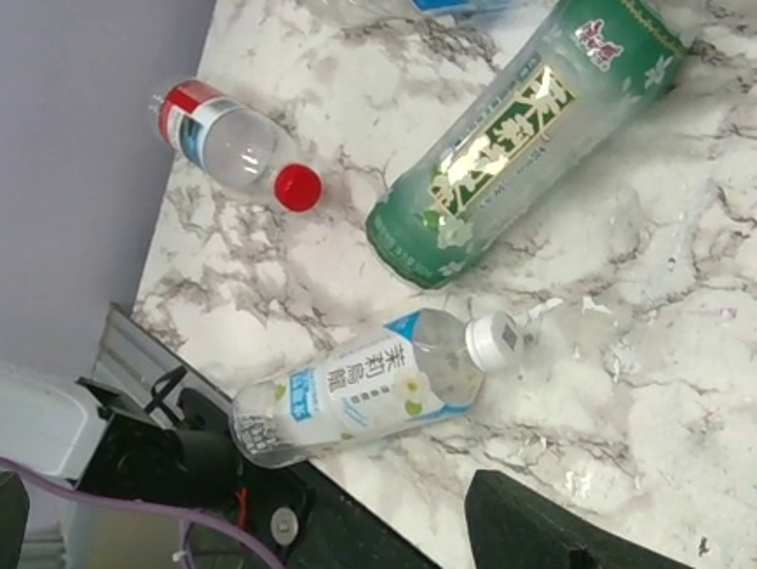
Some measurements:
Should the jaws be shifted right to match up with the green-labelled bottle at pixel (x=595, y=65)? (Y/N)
Y
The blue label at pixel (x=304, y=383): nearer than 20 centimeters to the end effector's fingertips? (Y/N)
N
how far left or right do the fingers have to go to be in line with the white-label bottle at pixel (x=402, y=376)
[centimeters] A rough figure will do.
right by 8 centimeters
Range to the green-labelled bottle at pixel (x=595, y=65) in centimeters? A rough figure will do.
34 centimeters
